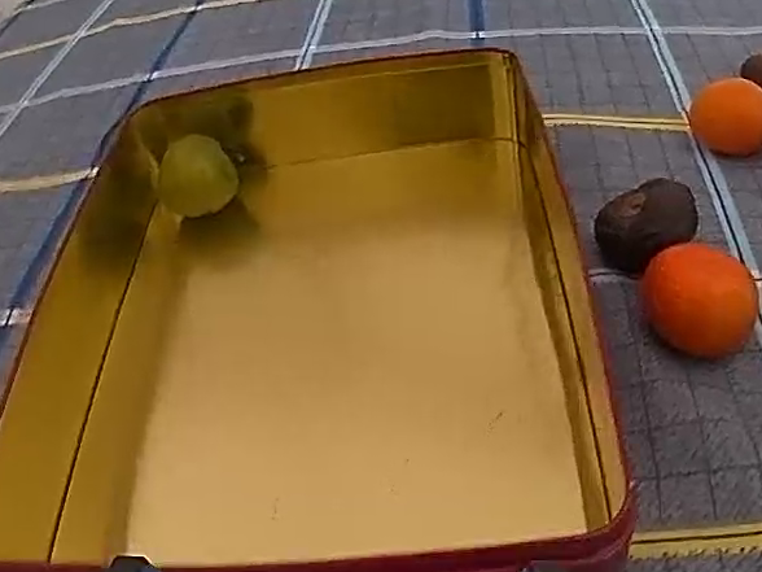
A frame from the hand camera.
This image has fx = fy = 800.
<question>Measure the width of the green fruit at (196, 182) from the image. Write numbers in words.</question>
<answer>four centimetres</answer>
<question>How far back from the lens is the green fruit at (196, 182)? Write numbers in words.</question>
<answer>thirty-four centimetres</answer>
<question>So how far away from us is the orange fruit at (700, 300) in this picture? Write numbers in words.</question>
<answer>twenty-three centimetres</answer>
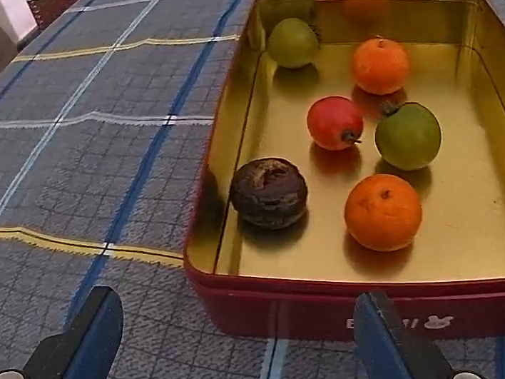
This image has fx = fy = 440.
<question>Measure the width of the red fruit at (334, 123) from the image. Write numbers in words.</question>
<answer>three centimetres</answer>
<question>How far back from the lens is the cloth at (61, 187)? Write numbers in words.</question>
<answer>twenty-eight centimetres</answer>
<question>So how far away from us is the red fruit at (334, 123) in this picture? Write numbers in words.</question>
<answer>twenty-four centimetres</answer>
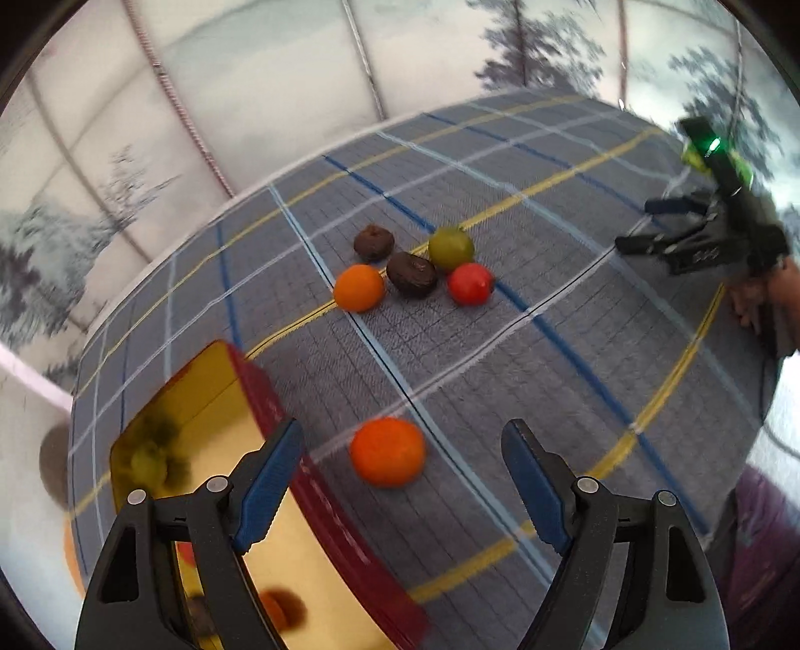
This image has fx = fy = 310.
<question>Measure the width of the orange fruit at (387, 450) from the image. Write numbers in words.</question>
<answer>four centimetres</answer>
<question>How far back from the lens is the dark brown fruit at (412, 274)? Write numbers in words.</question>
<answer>twenty-two centimetres</answer>
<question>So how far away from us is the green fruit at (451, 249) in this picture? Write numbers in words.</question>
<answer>twenty-two centimetres</answer>
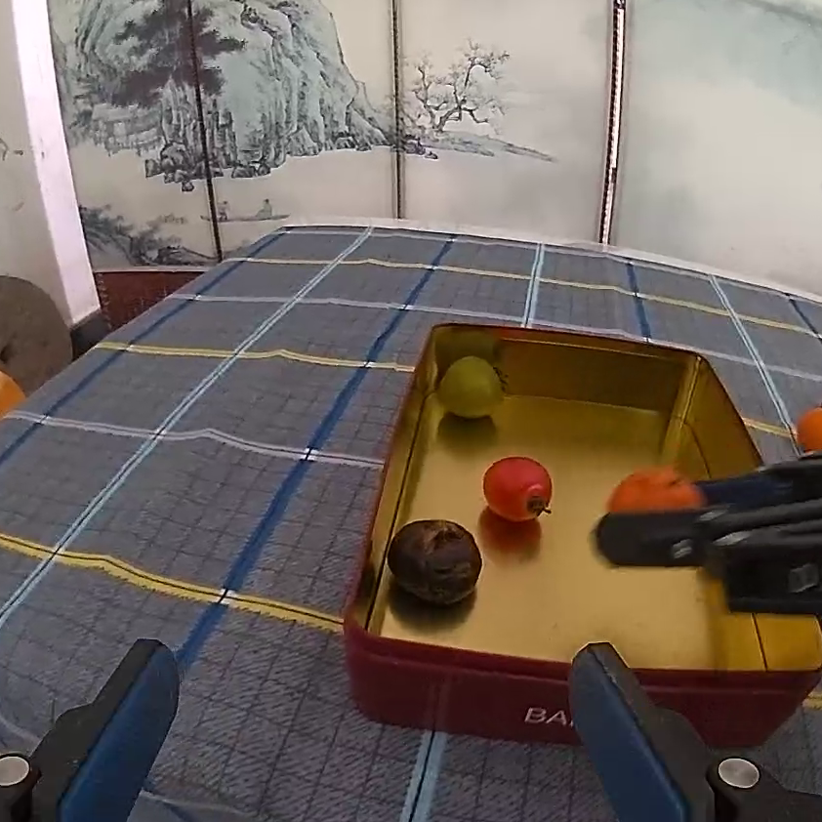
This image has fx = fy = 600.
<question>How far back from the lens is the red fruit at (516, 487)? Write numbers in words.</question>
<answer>twenty-eight centimetres</answer>
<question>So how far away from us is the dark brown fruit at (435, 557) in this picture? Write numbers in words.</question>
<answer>twenty-four centimetres</answer>
